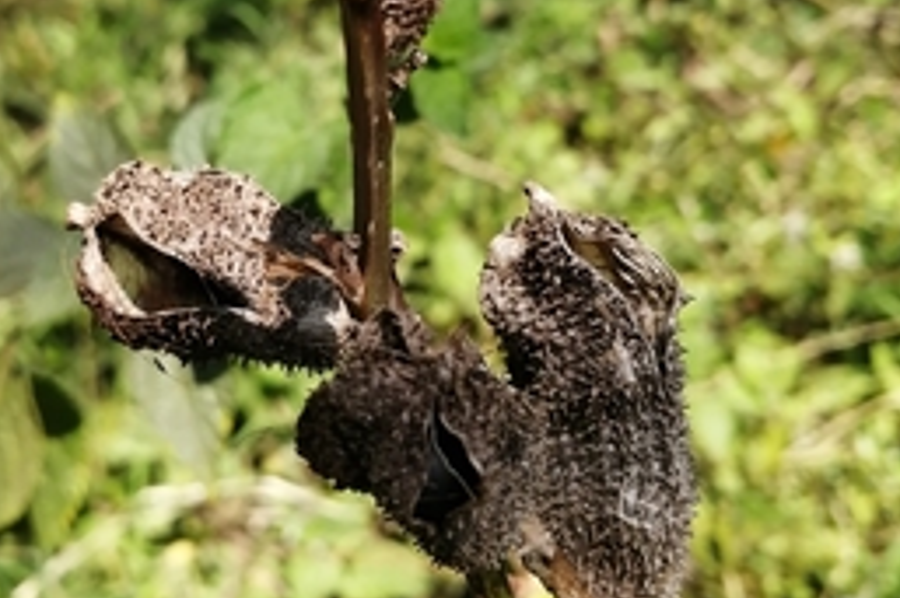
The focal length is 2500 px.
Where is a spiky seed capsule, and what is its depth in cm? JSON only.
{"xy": [211, 267], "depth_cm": 17.6}
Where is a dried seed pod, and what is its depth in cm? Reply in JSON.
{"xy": [600, 396], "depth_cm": 18.3}
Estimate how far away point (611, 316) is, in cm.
18.2
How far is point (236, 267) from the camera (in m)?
0.176
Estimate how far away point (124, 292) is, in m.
0.177
